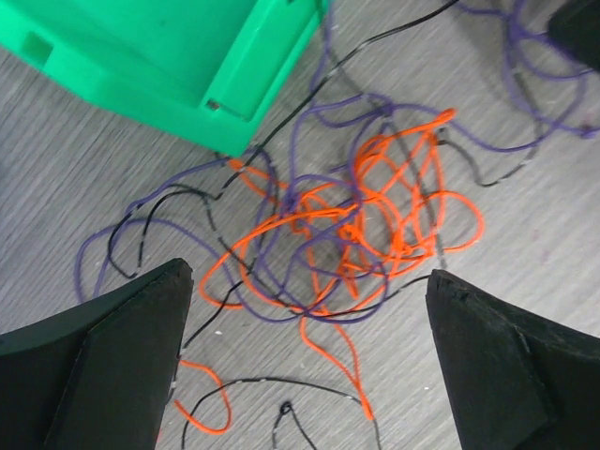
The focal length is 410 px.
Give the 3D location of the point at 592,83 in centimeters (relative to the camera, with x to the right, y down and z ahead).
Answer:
(14.3, -6.9, 19.1)

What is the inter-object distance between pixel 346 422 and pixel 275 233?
0.407ft

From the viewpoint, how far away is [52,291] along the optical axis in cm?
20.5

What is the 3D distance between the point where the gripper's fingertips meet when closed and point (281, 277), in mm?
62

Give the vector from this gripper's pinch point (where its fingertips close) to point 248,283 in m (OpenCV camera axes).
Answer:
(-0.029, 0.011, 0.060)

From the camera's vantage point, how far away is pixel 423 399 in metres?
0.236

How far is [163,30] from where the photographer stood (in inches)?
6.82

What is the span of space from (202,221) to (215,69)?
0.230 ft

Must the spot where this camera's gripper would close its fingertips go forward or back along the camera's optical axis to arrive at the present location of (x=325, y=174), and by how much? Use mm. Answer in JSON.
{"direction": "forward", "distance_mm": 47}

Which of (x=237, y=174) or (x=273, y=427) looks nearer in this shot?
(x=237, y=174)

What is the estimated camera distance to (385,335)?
223 millimetres

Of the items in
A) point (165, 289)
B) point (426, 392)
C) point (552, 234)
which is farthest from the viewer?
point (426, 392)

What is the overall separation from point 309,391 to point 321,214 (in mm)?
105

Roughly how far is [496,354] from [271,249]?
131 mm

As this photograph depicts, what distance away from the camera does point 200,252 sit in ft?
0.667

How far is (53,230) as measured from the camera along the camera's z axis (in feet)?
0.644

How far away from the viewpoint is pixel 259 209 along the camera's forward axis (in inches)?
7.84

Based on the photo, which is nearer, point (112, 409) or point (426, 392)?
point (112, 409)

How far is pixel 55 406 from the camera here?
0.072 meters

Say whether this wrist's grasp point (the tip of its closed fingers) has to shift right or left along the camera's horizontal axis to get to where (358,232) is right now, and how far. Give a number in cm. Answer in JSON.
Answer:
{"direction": "right", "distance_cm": 2.6}

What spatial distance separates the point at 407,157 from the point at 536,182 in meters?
0.071

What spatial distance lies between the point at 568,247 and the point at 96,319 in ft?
0.750

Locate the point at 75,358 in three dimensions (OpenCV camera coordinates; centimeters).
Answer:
(-4.2, 2.5, 7.8)

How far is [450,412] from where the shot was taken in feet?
0.786

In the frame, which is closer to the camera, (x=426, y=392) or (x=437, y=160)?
(x=437, y=160)

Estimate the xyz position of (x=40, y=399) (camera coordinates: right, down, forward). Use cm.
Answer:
(-4.3, 2.9, 6.8)

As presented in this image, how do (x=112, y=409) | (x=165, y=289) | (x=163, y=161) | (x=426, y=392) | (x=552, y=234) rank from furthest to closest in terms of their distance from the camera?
(x=426, y=392), (x=552, y=234), (x=163, y=161), (x=165, y=289), (x=112, y=409)
